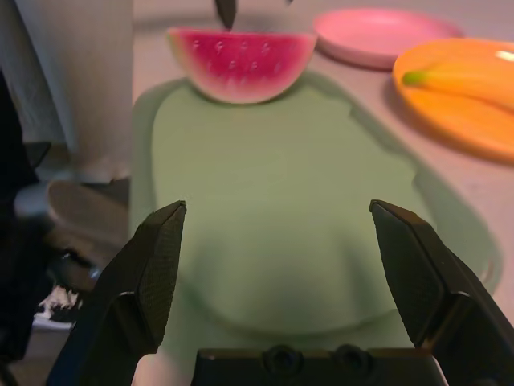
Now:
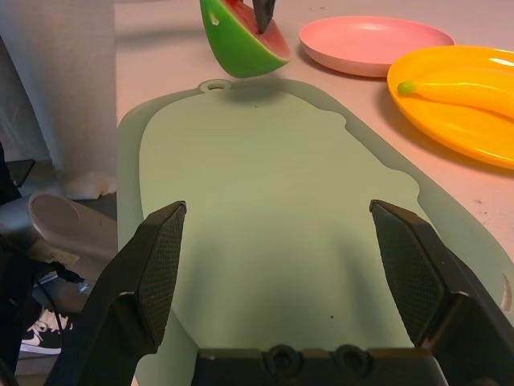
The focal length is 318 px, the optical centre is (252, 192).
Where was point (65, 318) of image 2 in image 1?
[75, 295]
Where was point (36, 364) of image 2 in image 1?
[47, 336]
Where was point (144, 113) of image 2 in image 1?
[160, 94]
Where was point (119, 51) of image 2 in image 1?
[137, 36]
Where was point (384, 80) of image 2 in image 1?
[390, 70]
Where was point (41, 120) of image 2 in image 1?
[58, 103]
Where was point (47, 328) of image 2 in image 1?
[58, 303]
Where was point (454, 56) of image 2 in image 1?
[461, 50]
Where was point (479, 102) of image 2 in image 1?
[481, 94]
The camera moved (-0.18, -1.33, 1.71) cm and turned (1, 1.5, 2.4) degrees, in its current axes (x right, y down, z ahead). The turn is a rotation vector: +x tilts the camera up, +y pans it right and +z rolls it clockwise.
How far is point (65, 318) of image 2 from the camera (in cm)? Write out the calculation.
In image 1: (75, 295)
Lens distortion: small
With the camera's turn undone = (75, 295) rotated by (-1, -1.5, -2.4) degrees = (68, 310)
Parallax in y = 310 - 318 = -8 px, too small to triangulate
Depth ≈ 79.3 cm
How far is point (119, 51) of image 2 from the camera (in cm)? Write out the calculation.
In image 1: (137, 36)
Lens distortion: small
With the camera's turn undone = (137, 36) rotated by (-1, -1.5, -2.4) degrees = (122, 46)
Parallax in y = 46 - 51 = -5 px, too small to triangulate
Depth ≈ 41.5 cm
